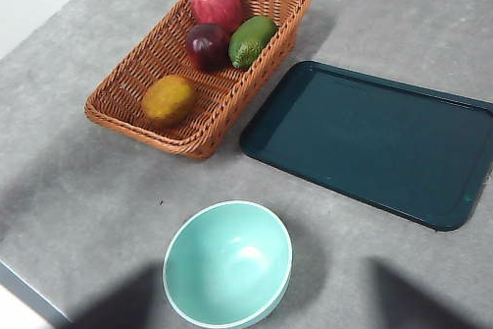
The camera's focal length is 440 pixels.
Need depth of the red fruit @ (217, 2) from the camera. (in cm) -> Its depth is about 59.8 cm.
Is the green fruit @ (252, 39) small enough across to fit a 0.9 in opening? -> no
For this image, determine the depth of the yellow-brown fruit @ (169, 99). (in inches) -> It's about 21.1 in away.
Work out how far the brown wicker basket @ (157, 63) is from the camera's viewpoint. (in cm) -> Approximately 62.1 cm.
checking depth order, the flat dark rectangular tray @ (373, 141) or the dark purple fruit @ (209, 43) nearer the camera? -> That's the flat dark rectangular tray.
